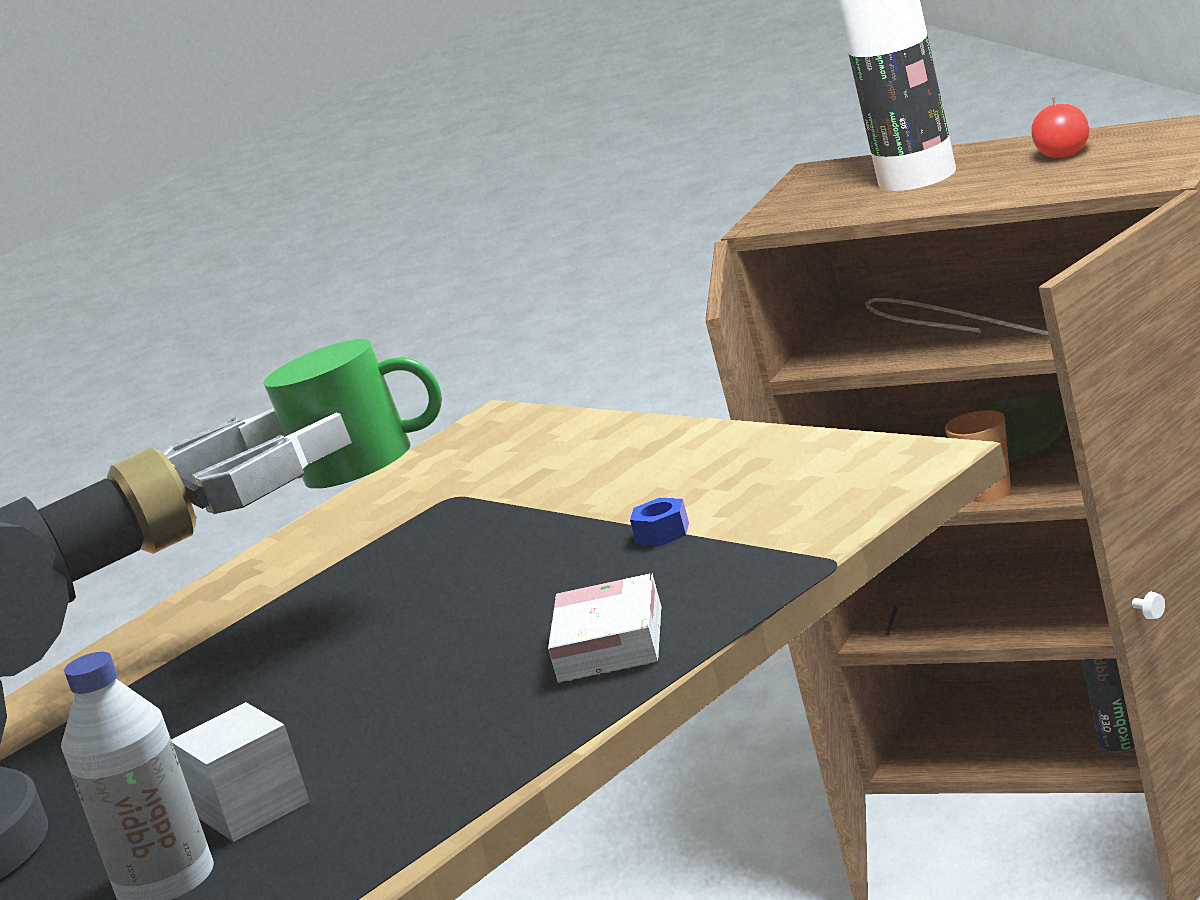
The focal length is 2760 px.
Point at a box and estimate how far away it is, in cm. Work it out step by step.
Pixel: (605, 628)
Edge pixels: (549, 639), (660, 616)
Apparent size = √((660 − 549)² + (639 − 616)²) = 113 px
Actual size ≈ 7.7 cm
Depth = focal length × actual size / apparent size = 2760 × 7.7 / 113 = 188.1 cm
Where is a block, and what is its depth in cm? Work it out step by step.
Pixel: (240, 771)
Edge pixels: (214, 718), (267, 823)
Apparent size = √((267 − 214)² + (823 − 718)²) = 118 px
Actual size ≈ 7.9 cm
Depth = focal length × actual size / apparent size = 2760 × 7.9 / 118 = 184.8 cm
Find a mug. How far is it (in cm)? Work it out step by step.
Pixel: (358, 403)
Edge pixels: (334, 344), (384, 466)
Apparent size = √((384 − 334)² + (466 − 344)²) = 132 px
Actual size ≈ 10.1 cm
Depth = focal length × actual size / apparent size = 2760 × 10.1 / 132 = 211.2 cm
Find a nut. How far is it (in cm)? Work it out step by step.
Pixel: (659, 521)
Edge pixels: (632, 529), (686, 514)
Apparent size = √((686 − 632)² + (529 − 514)²) = 56 px
Actual size ≈ 4.2 cm
Depth = focal length × actual size / apparent size = 2760 × 4.2 / 56 = 207.0 cm
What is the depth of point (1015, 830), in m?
3.120
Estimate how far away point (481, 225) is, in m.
6.022
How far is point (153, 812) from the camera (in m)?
1.705
